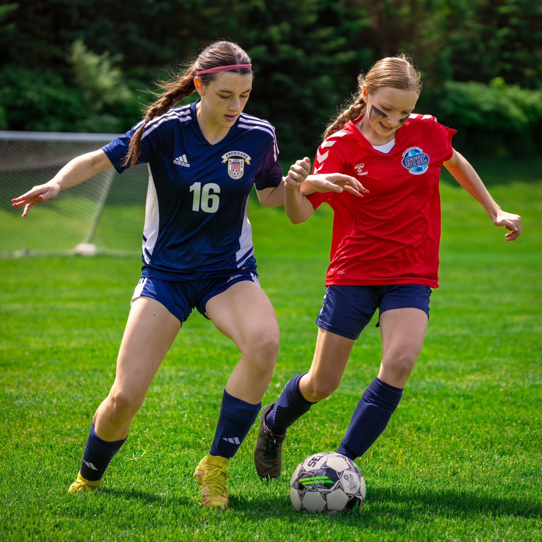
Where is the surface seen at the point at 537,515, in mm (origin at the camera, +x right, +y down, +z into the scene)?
(1408, 1293, 7355)

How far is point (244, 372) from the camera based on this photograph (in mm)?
7660

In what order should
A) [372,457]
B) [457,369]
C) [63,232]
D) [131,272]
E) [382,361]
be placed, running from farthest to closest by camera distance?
[63,232], [131,272], [457,369], [372,457], [382,361]

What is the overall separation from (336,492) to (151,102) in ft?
9.47

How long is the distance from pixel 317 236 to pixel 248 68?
45986 mm

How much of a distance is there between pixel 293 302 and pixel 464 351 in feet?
22.6

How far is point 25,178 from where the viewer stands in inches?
1459

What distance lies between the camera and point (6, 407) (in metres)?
11.5

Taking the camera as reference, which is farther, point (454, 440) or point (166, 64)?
point (166, 64)

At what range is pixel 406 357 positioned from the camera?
25.5 ft

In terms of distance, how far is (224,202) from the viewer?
8.02 m

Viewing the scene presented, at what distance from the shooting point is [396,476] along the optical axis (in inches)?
342

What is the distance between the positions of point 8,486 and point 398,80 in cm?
324

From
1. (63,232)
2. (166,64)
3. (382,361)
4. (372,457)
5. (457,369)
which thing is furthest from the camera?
(166,64)

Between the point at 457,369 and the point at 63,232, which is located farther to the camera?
the point at 63,232

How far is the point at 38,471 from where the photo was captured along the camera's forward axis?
28.2 ft

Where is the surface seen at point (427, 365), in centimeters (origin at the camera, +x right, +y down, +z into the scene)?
(171, 103, 1522)

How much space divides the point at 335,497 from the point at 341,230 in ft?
6.64

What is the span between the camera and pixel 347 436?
8.06m

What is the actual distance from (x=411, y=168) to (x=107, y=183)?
91.5 ft

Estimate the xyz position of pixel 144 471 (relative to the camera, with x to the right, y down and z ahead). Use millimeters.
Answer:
(-806, 1276, 8867)

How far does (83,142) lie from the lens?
125ft

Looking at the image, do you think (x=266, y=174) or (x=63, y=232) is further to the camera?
(x=63, y=232)
